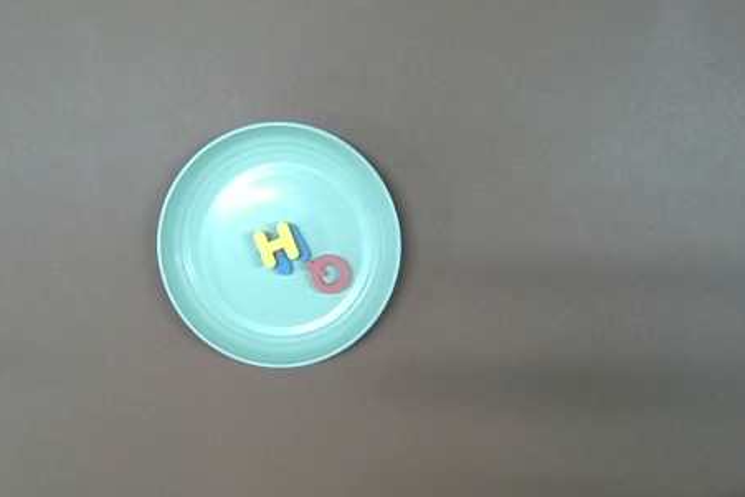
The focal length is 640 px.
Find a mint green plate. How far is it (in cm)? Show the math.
Position in the image: (293, 312)
Endpoints: (192, 158), (365, 331)
Size in pixels = √((365 − 192)² + (331 − 158)²) = 245 px
Real size ≈ 19.8 cm
Depth = focal length × real size ÷ size in pixels = 640 × 19.8 ÷ 245 = 51.7 cm
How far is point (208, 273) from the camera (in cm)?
54.7
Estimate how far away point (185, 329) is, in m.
0.567
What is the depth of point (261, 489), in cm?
59.0
